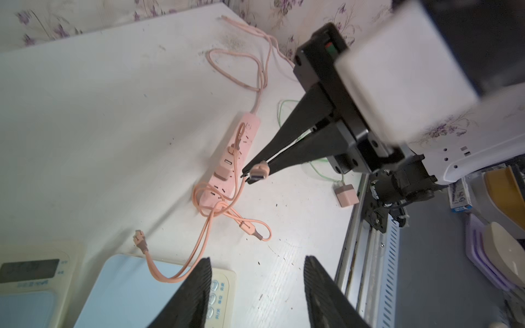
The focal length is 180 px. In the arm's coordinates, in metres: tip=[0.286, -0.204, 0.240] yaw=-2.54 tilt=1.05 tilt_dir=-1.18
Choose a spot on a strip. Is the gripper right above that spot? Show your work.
Strip: at (249, 125)
Going straight down, the gripper lands at: (208, 276)
Gap right in the image: about 0.051 m
Gap up in the image: about 0.273 m
Image right, in the arm's axes = (cos(yaw), sin(yaw)) = (cos(-2.54), sin(-2.54)) = (-0.824, -0.566)
Image up, in the arm's axes = (-sin(yaw), cos(yaw)) = (0.566, -0.824)
Move = gap right * image right + gap up * image up = 0.051 * (-0.824, -0.566) + 0.273 * (0.566, -0.824) = (0.112, -0.254) m
New position = tip + move = (0.286, -0.204) + (0.112, -0.254) = (0.398, -0.458) m
Length of the move = sqrt(0.112^2 + (-0.254)^2) = 0.278 m
Lined up (within 0.02 m)? 0.278 >= 0.02, so no
